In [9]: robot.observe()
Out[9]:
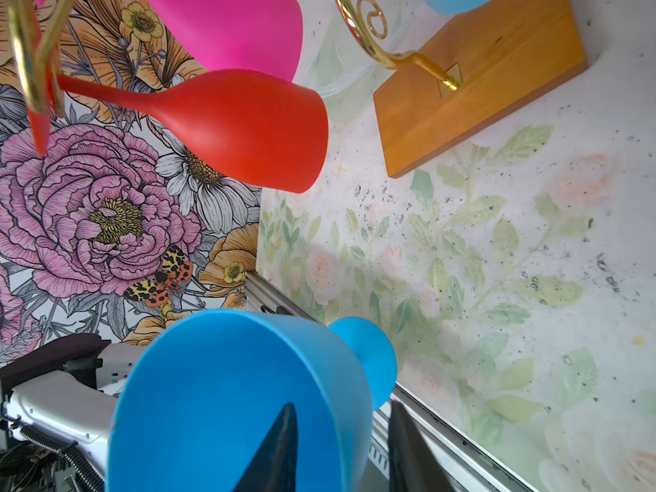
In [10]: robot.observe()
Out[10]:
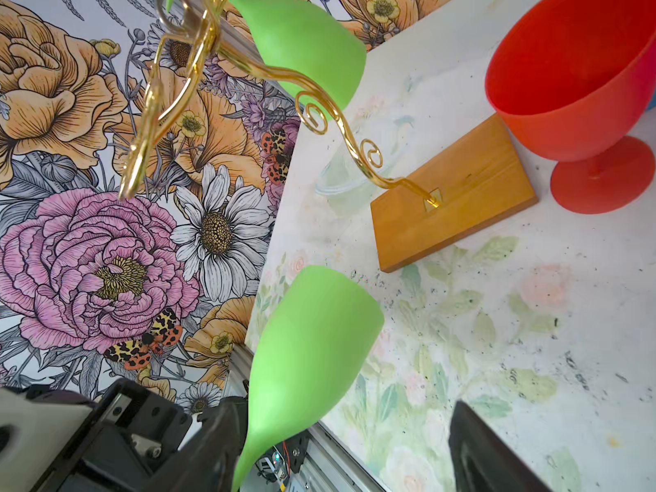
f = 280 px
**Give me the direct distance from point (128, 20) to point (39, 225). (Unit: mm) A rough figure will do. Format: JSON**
{"estimate_mm": 435}

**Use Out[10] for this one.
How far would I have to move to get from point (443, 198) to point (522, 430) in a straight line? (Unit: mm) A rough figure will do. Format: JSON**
{"estimate_mm": 256}

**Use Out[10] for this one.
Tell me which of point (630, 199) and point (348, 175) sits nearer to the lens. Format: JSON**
{"estimate": "point (630, 199)"}

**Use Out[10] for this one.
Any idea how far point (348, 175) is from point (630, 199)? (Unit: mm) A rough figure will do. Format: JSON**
{"estimate_mm": 423}

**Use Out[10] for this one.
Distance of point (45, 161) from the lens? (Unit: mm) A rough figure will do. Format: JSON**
{"estimate_mm": 569}

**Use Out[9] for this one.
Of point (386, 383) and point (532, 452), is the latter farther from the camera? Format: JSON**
{"estimate": true}

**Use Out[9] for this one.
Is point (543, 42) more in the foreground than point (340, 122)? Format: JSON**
{"estimate": true}

